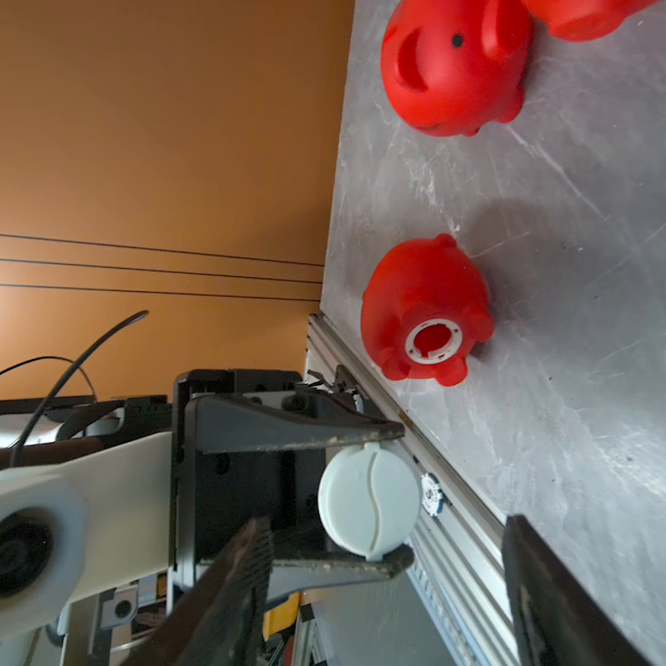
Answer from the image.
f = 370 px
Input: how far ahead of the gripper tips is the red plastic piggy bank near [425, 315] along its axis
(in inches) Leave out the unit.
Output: 7.2
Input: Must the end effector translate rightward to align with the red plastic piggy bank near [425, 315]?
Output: Yes
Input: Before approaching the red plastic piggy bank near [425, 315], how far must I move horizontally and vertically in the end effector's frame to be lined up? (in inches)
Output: 1.0 to the right, 1.0 down
